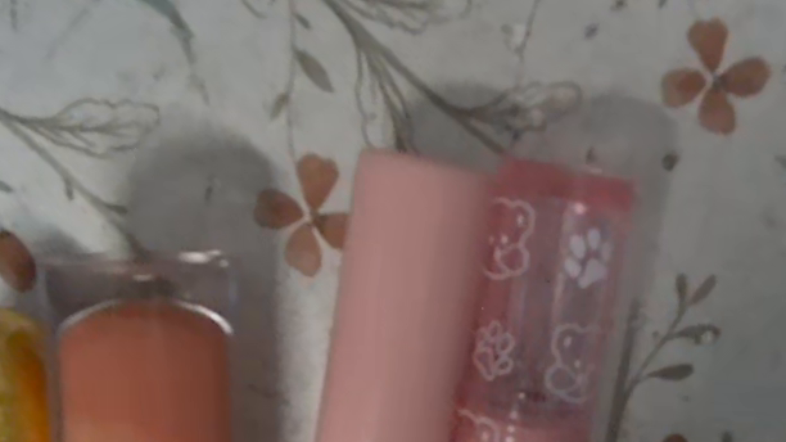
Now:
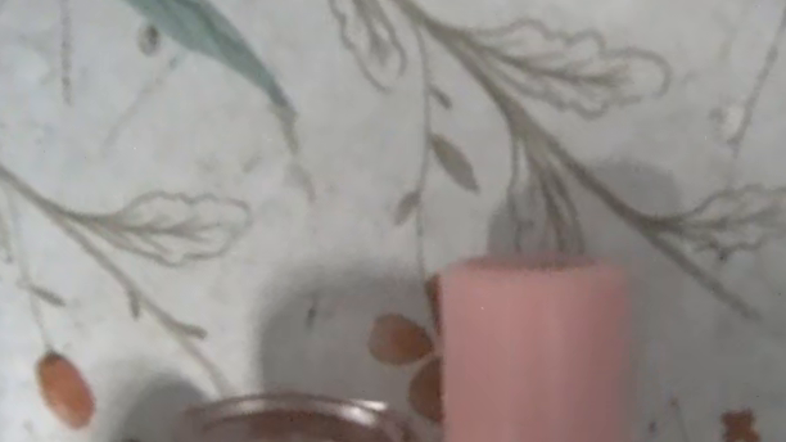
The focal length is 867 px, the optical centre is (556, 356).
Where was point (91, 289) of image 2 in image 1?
[34, 178]
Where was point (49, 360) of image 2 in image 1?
[0, 236]
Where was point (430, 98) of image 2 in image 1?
[294, 21]
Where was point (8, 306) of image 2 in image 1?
out of view
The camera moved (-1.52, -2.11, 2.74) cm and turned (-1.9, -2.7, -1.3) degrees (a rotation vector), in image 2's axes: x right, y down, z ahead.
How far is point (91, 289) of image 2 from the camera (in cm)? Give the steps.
Match in image 1: (34, 178)
Lens distortion: small, but non-square pixels can throw off triangulation
Estimated depth ≈ 9.1 cm
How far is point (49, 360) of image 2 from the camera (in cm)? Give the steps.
Match in image 1: (0, 236)
Lens distortion: small, but non-square pixels can throw off triangulation
Estimated depth ≈ 9.3 cm
